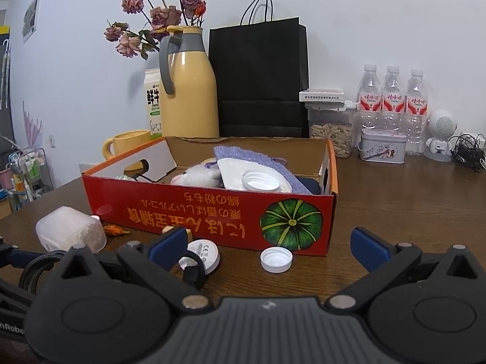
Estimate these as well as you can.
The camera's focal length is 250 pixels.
Could you tell me the width of the white lid at (x=276, y=259)?
29 millimetres
Tell me the distance from the viewpoint to the white soft toy at (x=205, y=174).
A) 457 millimetres B) 289 millimetres
B
